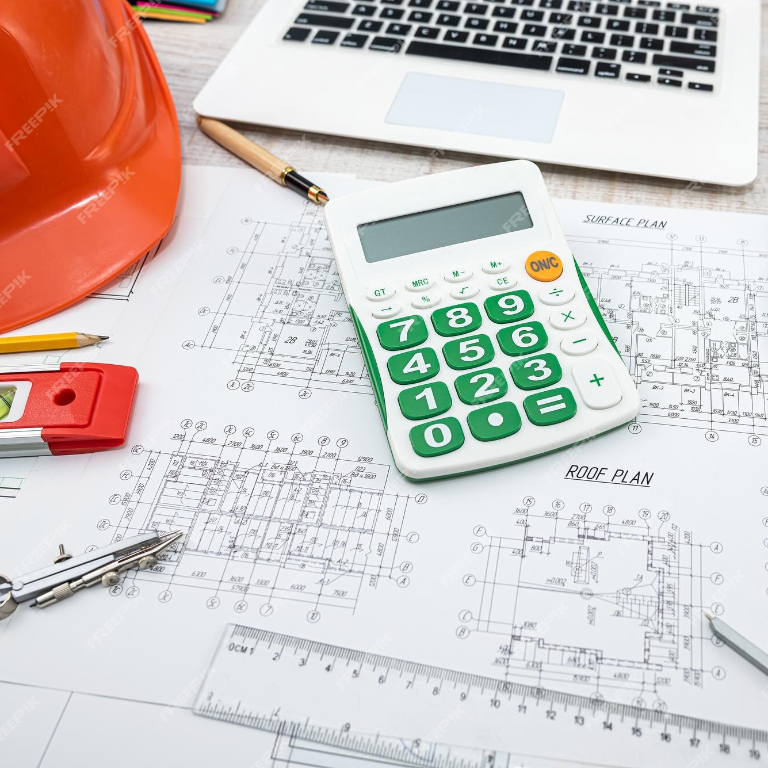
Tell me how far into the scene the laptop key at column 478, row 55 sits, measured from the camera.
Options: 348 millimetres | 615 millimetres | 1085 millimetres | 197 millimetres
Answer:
615 millimetres
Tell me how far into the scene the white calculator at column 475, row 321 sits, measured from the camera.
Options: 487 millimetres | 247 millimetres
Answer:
487 millimetres
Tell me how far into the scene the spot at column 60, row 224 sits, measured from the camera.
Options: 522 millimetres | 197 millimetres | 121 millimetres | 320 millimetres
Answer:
522 millimetres
